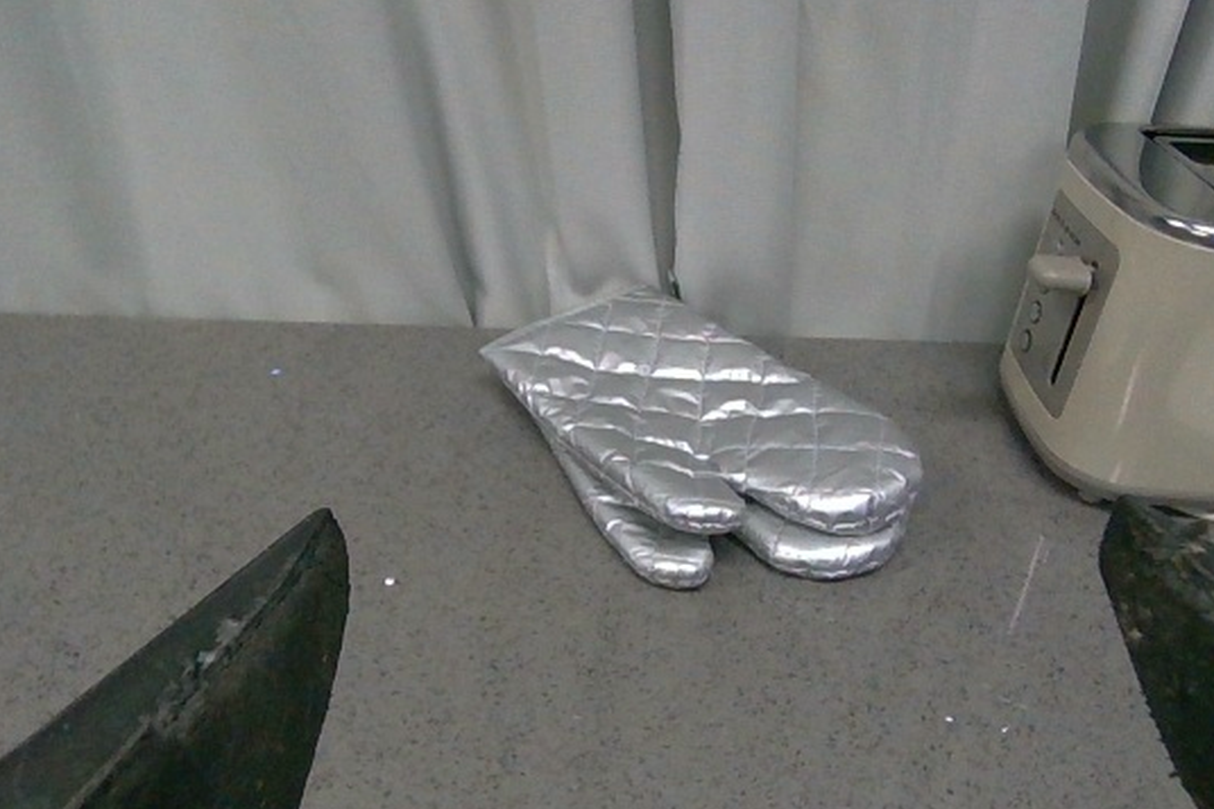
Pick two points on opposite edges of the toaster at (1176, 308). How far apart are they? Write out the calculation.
Real size ≈ 22.8 cm
Opposite edges: (1176, 130), (1176, 506)
Size in the image = 506 − 130 = 376 px
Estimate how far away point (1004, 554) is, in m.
0.503
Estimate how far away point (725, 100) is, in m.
0.570
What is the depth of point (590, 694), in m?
0.417
